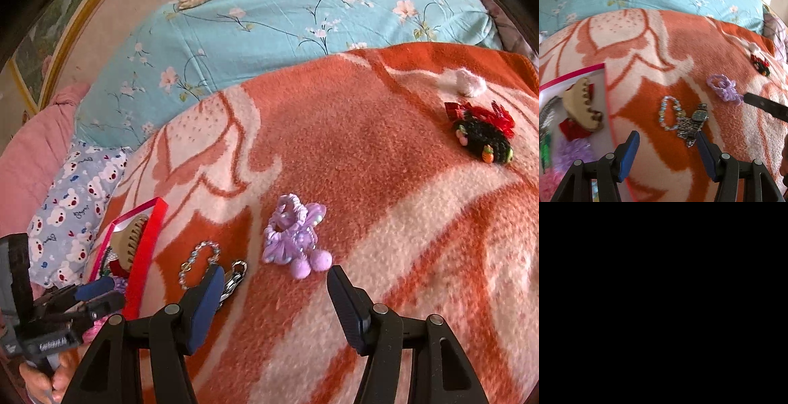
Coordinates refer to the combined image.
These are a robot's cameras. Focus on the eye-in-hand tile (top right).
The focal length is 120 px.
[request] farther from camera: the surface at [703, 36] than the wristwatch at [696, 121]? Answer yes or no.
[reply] yes
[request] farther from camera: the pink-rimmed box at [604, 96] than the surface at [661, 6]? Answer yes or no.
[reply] no
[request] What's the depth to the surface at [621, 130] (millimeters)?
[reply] 176 millimeters
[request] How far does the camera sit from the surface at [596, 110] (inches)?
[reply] 7.0 inches
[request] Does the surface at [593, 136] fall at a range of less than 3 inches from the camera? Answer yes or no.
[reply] no
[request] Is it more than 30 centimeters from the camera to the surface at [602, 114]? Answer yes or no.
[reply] no
